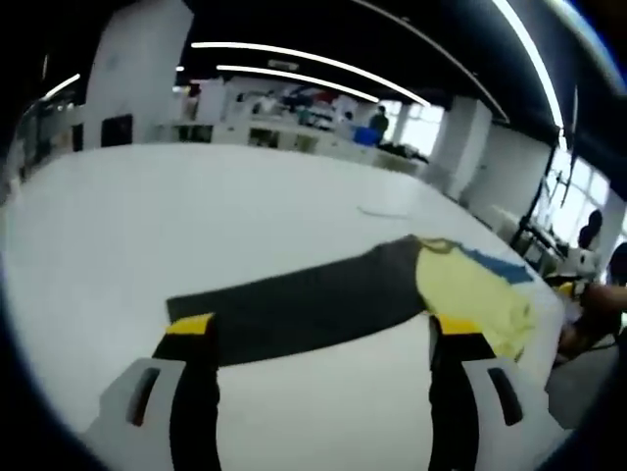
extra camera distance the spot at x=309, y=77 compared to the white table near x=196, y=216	456 cm
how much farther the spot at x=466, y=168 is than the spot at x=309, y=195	291 cm
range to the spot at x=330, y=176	72 cm
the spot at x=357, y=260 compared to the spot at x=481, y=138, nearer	The spot at x=357, y=260
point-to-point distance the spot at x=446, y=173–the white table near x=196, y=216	278 cm
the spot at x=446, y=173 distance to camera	228 cm
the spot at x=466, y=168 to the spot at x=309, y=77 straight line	486 cm
